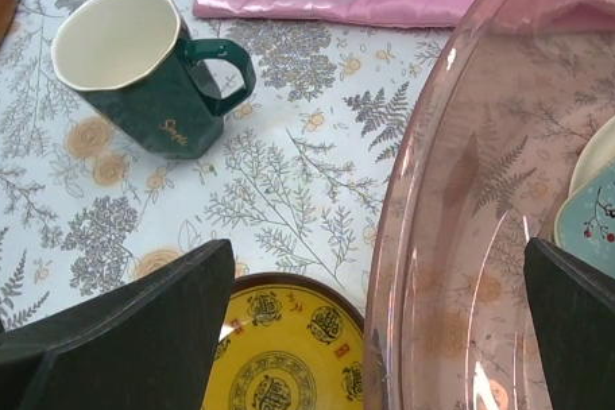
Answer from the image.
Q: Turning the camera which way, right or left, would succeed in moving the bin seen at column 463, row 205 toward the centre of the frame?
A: right
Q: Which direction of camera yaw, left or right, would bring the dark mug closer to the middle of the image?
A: left
